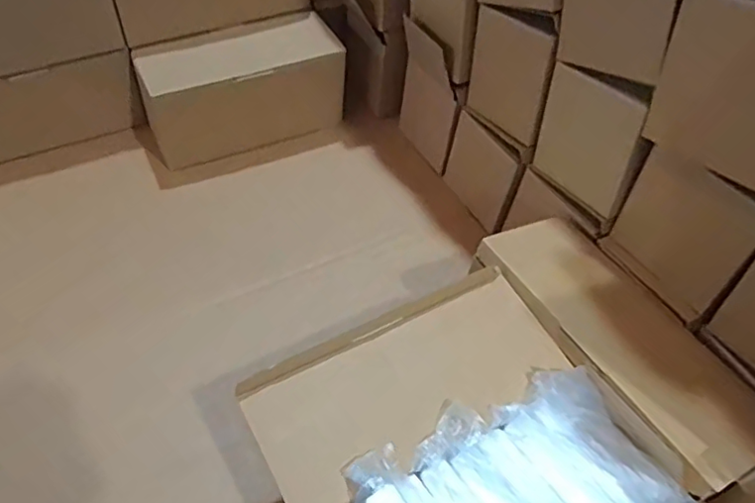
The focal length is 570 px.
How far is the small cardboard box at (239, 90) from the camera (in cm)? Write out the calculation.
Edge pixels: (145, 113), (345, 66)
Actual size ≈ 23.1 cm
Apparent size = sqrt((345 - 145)^2 + (113 - 66)^2) = 205 px
Distance = focal length * actual size / apparent size = 570 * 23.1 / 205 = 64.2 cm
